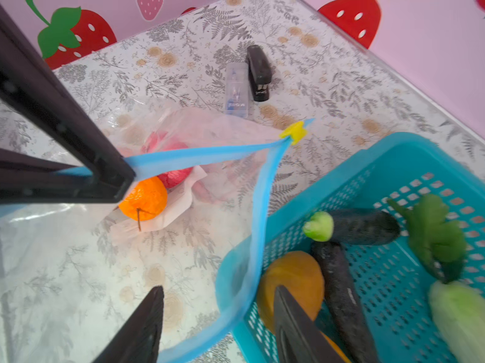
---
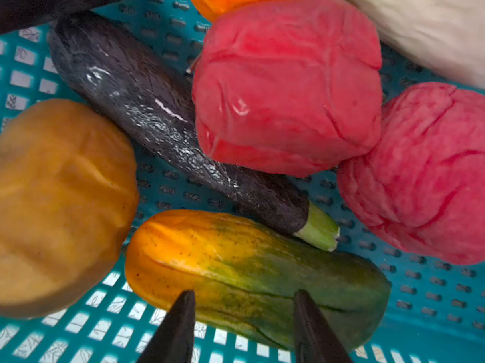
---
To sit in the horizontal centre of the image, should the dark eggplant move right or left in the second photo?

right

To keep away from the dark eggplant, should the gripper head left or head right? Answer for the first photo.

left

